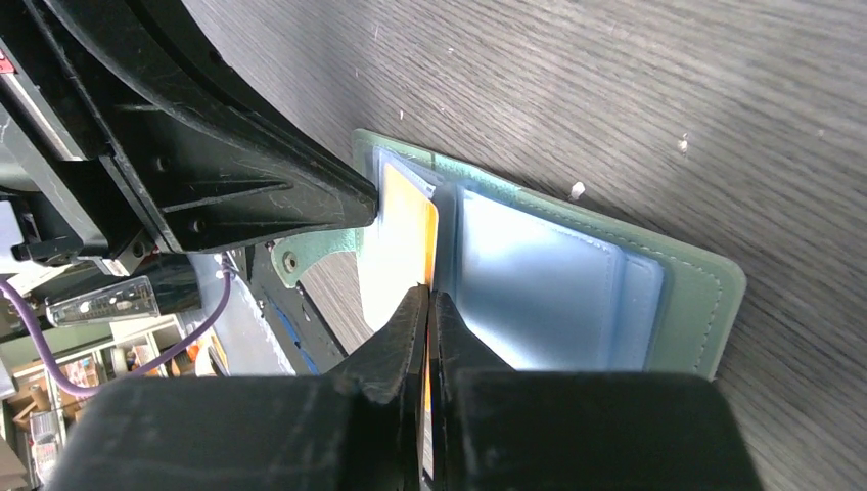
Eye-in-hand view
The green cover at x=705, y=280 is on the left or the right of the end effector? Going by the photo, right.
